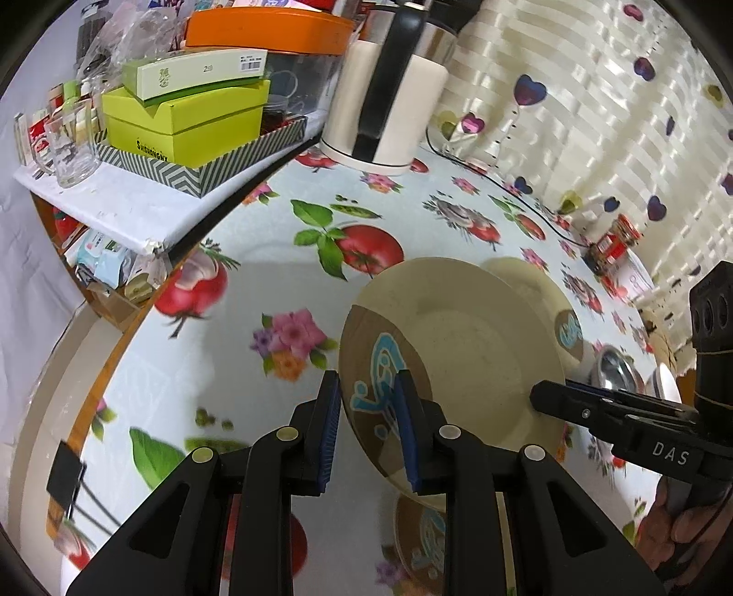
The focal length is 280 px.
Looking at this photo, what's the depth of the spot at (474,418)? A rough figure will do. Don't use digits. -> Fourteen centimetres
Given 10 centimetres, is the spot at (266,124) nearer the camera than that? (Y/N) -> N
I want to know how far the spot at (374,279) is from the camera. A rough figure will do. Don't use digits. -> Fourteen centimetres
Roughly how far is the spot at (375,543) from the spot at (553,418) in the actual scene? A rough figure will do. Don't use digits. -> Thirteen centimetres
